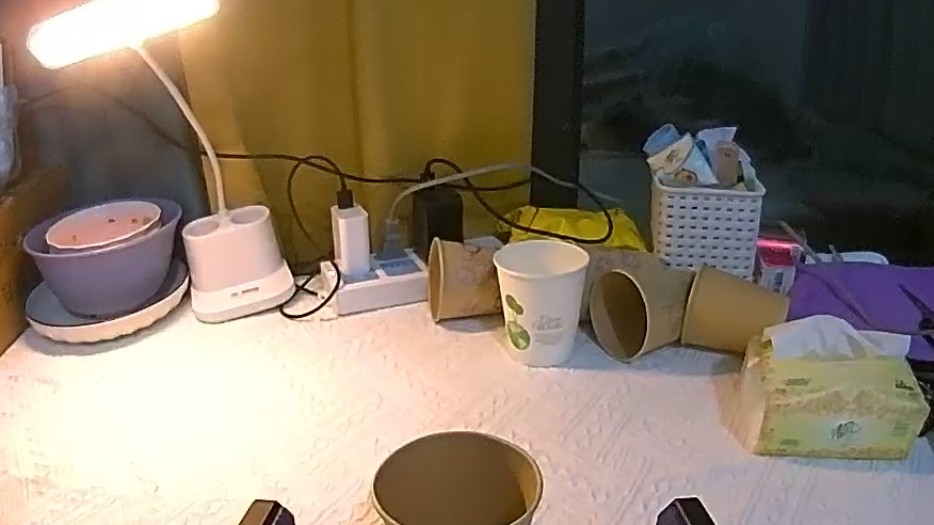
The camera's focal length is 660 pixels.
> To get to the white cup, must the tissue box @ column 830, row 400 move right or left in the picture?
left
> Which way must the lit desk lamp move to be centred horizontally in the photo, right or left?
right
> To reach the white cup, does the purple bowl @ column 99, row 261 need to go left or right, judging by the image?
right
